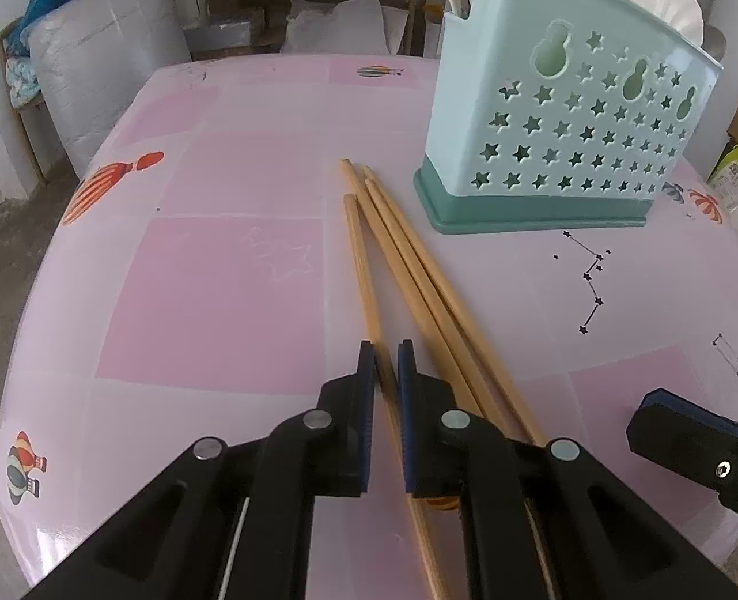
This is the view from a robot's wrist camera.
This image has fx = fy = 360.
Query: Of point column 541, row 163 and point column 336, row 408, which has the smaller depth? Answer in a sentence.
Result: Of point column 541, row 163 and point column 336, row 408, the camera is closer to point column 336, row 408.
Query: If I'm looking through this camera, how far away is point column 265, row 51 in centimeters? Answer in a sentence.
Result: Measured from the camera, point column 265, row 51 is 100.3 cm away.
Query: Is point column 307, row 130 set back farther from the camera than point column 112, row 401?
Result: yes
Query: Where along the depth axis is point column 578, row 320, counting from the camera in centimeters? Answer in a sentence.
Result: The z-distance from the camera to point column 578, row 320 is 15.0 cm.
